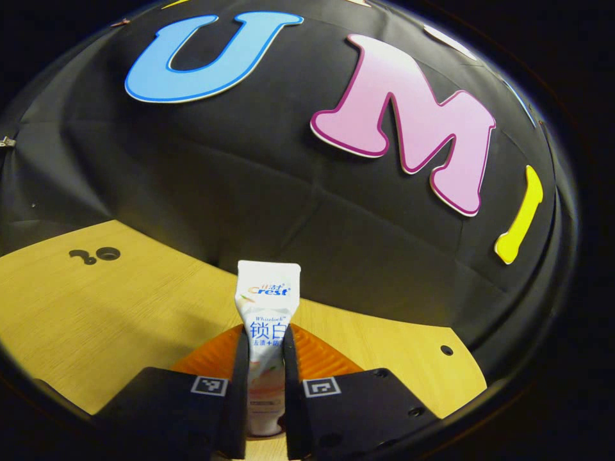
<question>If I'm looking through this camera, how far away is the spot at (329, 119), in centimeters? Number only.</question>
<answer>25.0</answer>
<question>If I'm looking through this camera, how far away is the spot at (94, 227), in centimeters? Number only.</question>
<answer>28.4</answer>
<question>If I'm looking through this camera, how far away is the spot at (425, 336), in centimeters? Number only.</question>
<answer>39.1</answer>
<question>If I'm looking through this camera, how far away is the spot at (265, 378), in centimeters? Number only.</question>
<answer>8.6</answer>
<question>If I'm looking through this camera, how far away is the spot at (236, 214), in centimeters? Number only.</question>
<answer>31.8</answer>
